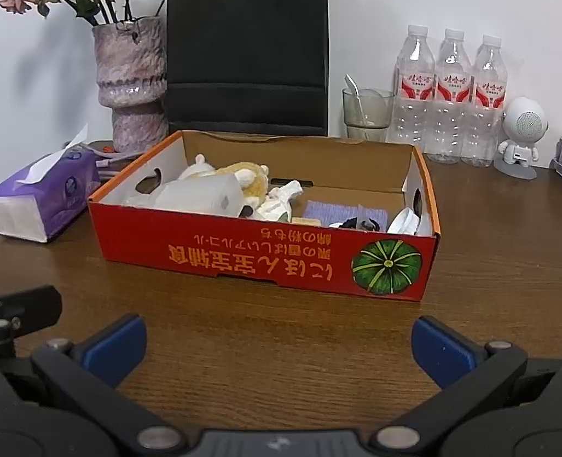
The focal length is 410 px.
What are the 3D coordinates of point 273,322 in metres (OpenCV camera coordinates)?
(-0.006, 0.078, 0.332)

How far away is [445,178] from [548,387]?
57.2 centimetres

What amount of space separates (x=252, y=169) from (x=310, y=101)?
0.650ft

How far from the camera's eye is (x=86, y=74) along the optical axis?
2.429ft

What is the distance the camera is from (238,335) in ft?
1.04

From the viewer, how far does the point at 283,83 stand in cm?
57.4

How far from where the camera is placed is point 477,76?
0.57 metres

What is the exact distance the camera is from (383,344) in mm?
306

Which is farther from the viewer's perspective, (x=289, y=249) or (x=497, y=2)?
(x=497, y=2)

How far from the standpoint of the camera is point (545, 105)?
600 millimetres

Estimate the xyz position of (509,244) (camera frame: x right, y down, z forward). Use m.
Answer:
(0.269, 0.020, 0.426)

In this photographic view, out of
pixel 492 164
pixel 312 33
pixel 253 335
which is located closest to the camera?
pixel 253 335

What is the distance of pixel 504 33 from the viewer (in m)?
0.56

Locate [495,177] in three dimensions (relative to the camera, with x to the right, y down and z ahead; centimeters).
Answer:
(35.1, -8.2, 59.8)

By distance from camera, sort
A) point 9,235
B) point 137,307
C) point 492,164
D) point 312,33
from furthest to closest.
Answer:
1. point 492,164
2. point 312,33
3. point 9,235
4. point 137,307

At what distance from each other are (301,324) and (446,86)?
0.46 meters

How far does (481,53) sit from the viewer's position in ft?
1.86

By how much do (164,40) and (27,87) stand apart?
41.7cm

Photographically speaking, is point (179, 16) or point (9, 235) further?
point (179, 16)

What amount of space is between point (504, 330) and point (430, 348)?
245 millimetres

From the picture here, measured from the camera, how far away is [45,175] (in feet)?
1.37

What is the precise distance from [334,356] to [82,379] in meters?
0.25

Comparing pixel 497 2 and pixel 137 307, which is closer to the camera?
pixel 137 307
